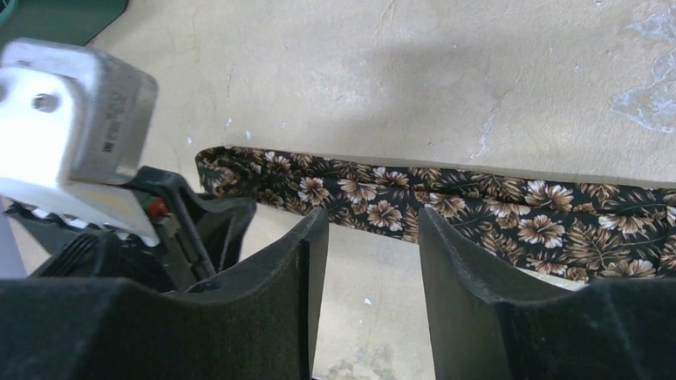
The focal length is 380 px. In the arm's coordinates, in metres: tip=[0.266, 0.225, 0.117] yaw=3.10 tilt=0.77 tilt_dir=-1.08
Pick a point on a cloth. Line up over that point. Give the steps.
Cloth: pixel (581, 232)
Spot straight below the gripper: (449, 163)
Offset right in the picture ≈ 0.079 m
Offset up in the picture ≈ -0.030 m
Picture right, in the arm's axes = (cos(yaw), sin(yaw)) = (cos(3.10), sin(3.10)) = (-0.999, 0.042)
Picture up, in the arm's axes = (-sin(yaw), cos(yaw)) = (-0.042, -0.999)
Move = offset right * picture right + offset up * picture up = 0.079 * (-0.999, 0.042) + (-0.030) * (-0.042, -0.999) = (-0.078, 0.033) m
Goal = tip + move = (0.266, 0.225) + (-0.078, 0.033) = (0.188, 0.258) m
Length of the move = sqrt((-0.078)^2 + 0.033^2) = 0.085 m
Already lined up (within 0.02 m)? 0.085 >= 0.02, so no
